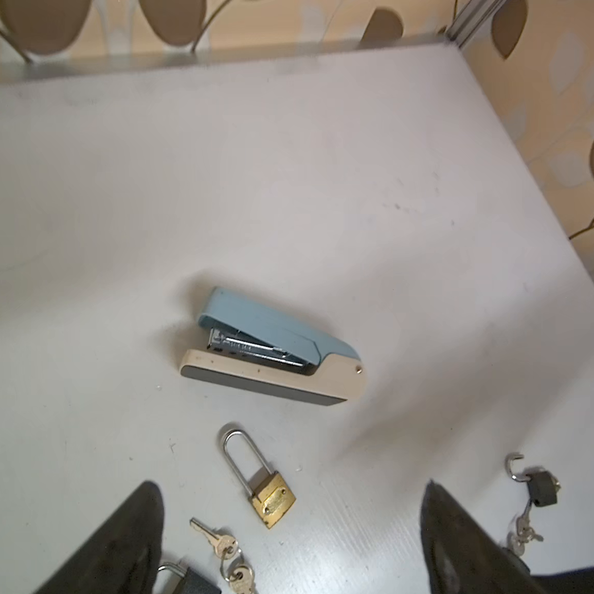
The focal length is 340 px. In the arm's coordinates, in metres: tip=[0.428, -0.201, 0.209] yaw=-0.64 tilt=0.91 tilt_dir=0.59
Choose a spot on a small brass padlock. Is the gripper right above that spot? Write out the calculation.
Small brass padlock: at (271, 498)
Going straight down, the gripper lands at: (189, 473)
Error right in the image ≈ 0.063 m
Error up in the image ≈ -0.018 m
Image right, in the arm's axes = (cos(yaw), sin(yaw)) = (cos(-0.64), sin(-0.64)) = (0.802, -0.597)
Image up, in the arm's axes = (-sin(yaw), cos(yaw)) = (0.597, 0.802)
Move = error right × image right + error up × image up = 0.063 × (0.802, -0.597) + (-0.018) × (0.597, 0.802) = (0.040, -0.052) m
Goal = tip + move = (0.428, -0.201) + (0.040, -0.052) = (0.468, -0.253) m
Distance to move = √(0.040² + (-0.052)²) = 0.066 m
Lined up (within 0.02 m)? 0.066 ≥ 0.02, so no
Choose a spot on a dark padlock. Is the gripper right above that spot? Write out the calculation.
Dark padlock: at (542, 483)
Going straight down, the gripper lands at: (189, 473)
Error right in the image ≈ 0.387 m
Error up in the image ≈ -0.020 m
Image right, in the arm's axes = (cos(yaw), sin(yaw)) = (cos(-0.64), sin(-0.64)) = (0.802, -0.597)
Image up, in the arm's axes = (-sin(yaw), cos(yaw)) = (0.597, 0.802)
Move = error right × image right + error up × image up = 0.387 × (0.802, -0.597) + (-0.020) × (0.597, 0.802) = (0.298, -0.247) m
Goal = tip + move = (0.428, -0.201) + (0.298, -0.247) = (0.726, -0.448) m
Distance to move = √(0.298² + (-0.247)²) = 0.387 m
Lined up (within 0.02 m)? 0.387 ≥ 0.02, so no
